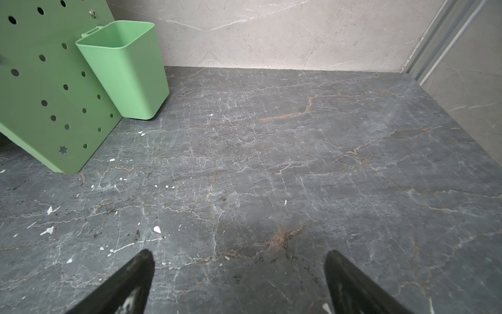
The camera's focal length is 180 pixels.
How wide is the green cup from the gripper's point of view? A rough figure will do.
~9 cm
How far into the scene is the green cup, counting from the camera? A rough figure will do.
~22 cm
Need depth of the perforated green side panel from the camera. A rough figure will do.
~18 cm
